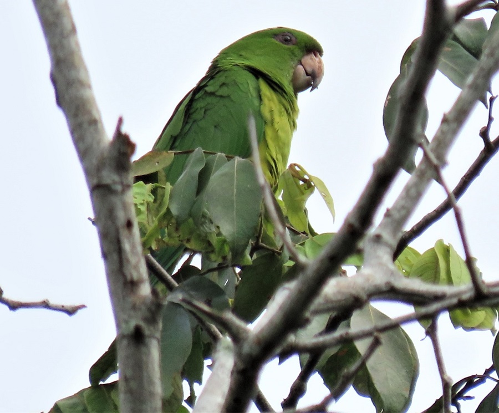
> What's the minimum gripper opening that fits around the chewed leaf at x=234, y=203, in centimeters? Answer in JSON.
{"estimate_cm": 3.7}
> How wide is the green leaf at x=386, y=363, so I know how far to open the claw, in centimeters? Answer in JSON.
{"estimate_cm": 4.3}
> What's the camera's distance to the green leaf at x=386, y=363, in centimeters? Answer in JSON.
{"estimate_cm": 67.9}
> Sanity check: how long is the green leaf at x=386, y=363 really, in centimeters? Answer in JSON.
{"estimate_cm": 7.4}
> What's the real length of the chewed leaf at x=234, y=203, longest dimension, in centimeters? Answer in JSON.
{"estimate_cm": 6.8}
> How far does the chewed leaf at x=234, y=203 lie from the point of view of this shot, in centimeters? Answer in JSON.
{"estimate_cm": 68.8}
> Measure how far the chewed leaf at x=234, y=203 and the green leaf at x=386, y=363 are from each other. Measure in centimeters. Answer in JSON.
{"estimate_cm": 14.9}
